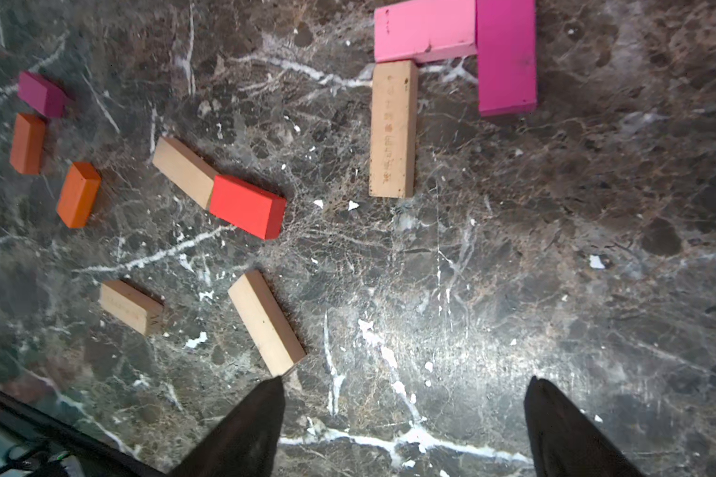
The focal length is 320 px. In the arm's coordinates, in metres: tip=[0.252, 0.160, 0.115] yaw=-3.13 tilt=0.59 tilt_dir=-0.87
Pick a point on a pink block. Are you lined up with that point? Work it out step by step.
Pink block: pixel (507, 21)
Going straight down, the gripper lands at: (471, 300)
Error right in the image ≈ 0.020 m
Error up in the image ≈ 0.142 m
Image right, in the arm's axes = (cos(yaw), sin(yaw)) = (cos(-3.13), sin(-3.13)) = (-1.000, -0.012)
Image up, in the arm's axes = (-sin(yaw), cos(yaw)) = (0.012, -1.000)
Move = error right × image right + error up × image up = 0.020 × (-1.000, -0.012) + 0.142 × (0.012, -1.000) = (-0.018, -0.142) m
Target = tip + move = (0.252, 0.160) + (-0.018, -0.142) = (0.234, 0.018) m
Distance to move = √((-0.018)² + (-0.142)²) = 0.143 m
Lined up (within 0.02 m)? 0.143 ≥ 0.02, so no
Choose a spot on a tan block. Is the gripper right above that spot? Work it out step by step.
Tan block: pixel (394, 82)
Going straight down, the gripper lands at: (471, 300)
Error right in the image ≈ -0.045 m
Error up in the image ≈ 0.123 m
Image right, in the arm's axes = (cos(yaw), sin(yaw)) = (cos(-3.13), sin(-3.13)) = (-1.000, -0.012)
Image up, in the arm's axes = (-sin(yaw), cos(yaw)) = (0.012, -1.000)
Move = error right × image right + error up × image up = -0.045 × (-1.000, -0.012) + 0.123 × (0.012, -1.000) = (0.046, -0.122) m
Target = tip + move = (0.252, 0.160) + (0.046, -0.122) = (0.298, 0.038) m
Distance to move = √(0.046² + (-0.122)²) = 0.130 m
Lined up (within 0.02 m)? 0.130 ≥ 0.02, so no
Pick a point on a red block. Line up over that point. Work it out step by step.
Red block: pixel (244, 205)
Going straight down, the gripper lands at: (471, 300)
Error right in the image ≈ -0.166 m
Error up in the image ≈ 0.052 m
Image right, in the arm's axes = (cos(yaw), sin(yaw)) = (cos(-3.13), sin(-3.13)) = (-1.000, -0.012)
Image up, in the arm's axes = (-sin(yaw), cos(yaw)) = (0.012, -1.000)
Move = error right × image right + error up × image up = -0.166 × (-1.000, -0.012) + 0.052 × (0.012, -1.000) = (0.167, -0.050) m
Target = tip + move = (0.252, 0.160) + (0.167, -0.050) = (0.419, 0.110) m
Distance to move = √(0.167² + (-0.050)²) = 0.174 m
Lined up already (within 0.02 m)? 0.174 ≥ 0.02, so no
